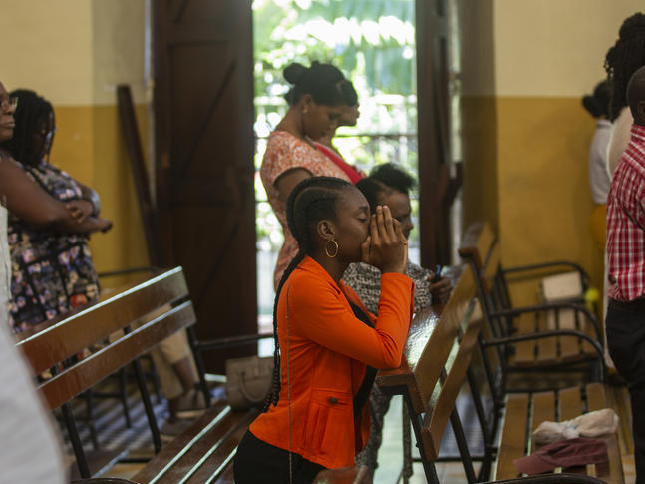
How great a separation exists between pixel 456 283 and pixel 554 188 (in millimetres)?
3180

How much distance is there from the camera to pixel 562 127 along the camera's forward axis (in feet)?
23.2

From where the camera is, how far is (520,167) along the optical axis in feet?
23.4

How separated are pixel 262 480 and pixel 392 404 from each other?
3995 millimetres

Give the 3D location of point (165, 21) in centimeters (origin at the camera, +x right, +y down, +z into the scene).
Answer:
(-106, -150, 748)

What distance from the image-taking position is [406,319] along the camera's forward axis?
294 cm

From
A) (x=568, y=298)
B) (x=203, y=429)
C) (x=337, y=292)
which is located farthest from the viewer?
(x=568, y=298)

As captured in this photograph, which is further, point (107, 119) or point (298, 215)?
point (107, 119)

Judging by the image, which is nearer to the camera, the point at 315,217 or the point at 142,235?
the point at 315,217

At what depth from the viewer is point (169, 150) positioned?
24.7 ft

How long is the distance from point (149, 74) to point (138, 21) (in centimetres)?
37

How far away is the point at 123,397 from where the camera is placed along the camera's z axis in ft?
19.0

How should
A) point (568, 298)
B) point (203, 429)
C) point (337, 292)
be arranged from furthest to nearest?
point (568, 298) > point (203, 429) > point (337, 292)

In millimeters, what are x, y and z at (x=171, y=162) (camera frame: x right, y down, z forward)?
(-1022, -542, 7497)

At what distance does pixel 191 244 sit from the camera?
7500 millimetres

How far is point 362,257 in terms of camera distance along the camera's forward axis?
3.01m

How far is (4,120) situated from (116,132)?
10.8 feet

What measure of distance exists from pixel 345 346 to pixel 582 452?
3.87 feet

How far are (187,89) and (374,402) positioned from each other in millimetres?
4011

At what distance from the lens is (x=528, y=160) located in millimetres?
7124

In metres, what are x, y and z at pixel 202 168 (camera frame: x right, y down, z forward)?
(-0.81, -0.50, 7.45)

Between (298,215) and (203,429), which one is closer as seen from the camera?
(298,215)

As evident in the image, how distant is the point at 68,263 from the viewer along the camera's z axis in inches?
195
